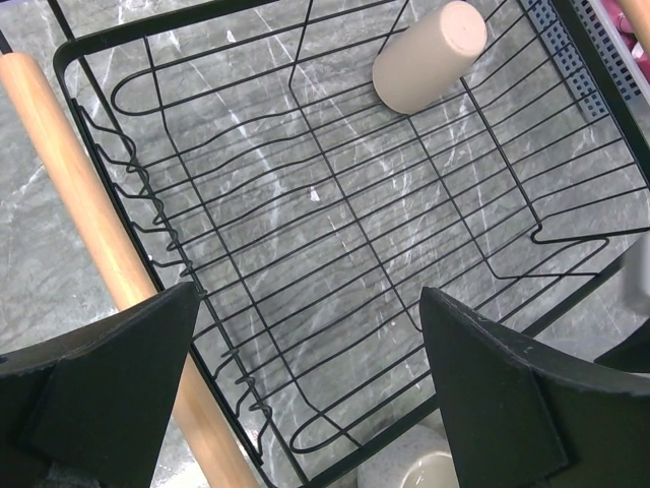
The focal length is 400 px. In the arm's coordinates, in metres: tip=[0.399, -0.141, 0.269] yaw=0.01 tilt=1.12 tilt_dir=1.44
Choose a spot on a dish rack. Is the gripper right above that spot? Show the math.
Dish rack: at (260, 175)
Where the gripper would land: (245, 318)
Gap right in the picture: about 0.006 m
Gap up in the picture: about 0.147 m
Picture right, in the arm's axes = (cos(yaw), sin(yaw)) = (cos(0.01), sin(0.01)) = (1.000, 0.010)
Picture up, in the arm's axes = (-sin(yaw), cos(yaw)) = (-0.010, 1.000)
Move = gap right * picture right + gap up * picture up = 0.006 * (1.000, 0.010) + 0.147 * (-0.010, 1.000) = (0.005, 0.147) m
Target = tip + move = (0.399, -0.141) + (0.005, 0.147) = (0.404, 0.006) m
Distance to move = sqrt(0.005^2 + 0.147^2) = 0.147 m
Lined up (within 0.02 m)? 0.147 >= 0.02, so no
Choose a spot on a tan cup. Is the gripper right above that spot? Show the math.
Tan cup: at (418, 66)
Where the gripper would land: (245, 318)
Gap right in the picture: about 0.143 m
Gap up in the picture: about 0.242 m
Picture right, in the arm's axes = (cos(yaw), sin(yaw)) = (cos(0.01), sin(0.01)) = (1.000, 0.010)
Picture up, in the arm's axes = (-sin(yaw), cos(yaw)) = (-0.010, 1.000)
Move = gap right * picture right + gap up * picture up = 0.143 * (1.000, 0.010) + 0.242 * (-0.010, 1.000) = (0.141, 0.243) m
Target = tip + move = (0.399, -0.141) + (0.141, 0.243) = (0.540, 0.102) m
Distance to move = sqrt(0.141^2 + 0.243^2) = 0.281 m
Lined up (within 0.02 m)? 0.281 >= 0.02, so no
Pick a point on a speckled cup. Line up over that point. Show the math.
Speckled cup: at (418, 462)
Where the gripper would land: (245, 318)
Gap right in the picture: about 0.140 m
Gap up in the picture: about -0.115 m
Picture right, in the arm's axes = (cos(yaw), sin(yaw)) = (cos(0.01), sin(0.01)) = (1.000, 0.010)
Picture up, in the arm's axes = (-sin(yaw), cos(yaw)) = (-0.010, 1.000)
Move = gap right * picture right + gap up * picture up = 0.140 * (1.000, 0.010) + (-0.115) * (-0.010, 1.000) = (0.141, -0.114) m
Target = tip + move = (0.399, -0.141) + (0.141, -0.114) = (0.540, -0.255) m
Distance to move = sqrt(0.141^2 + (-0.114)^2) = 0.181 m
Lined up already (within 0.02 m)? 0.181 >= 0.02, so no
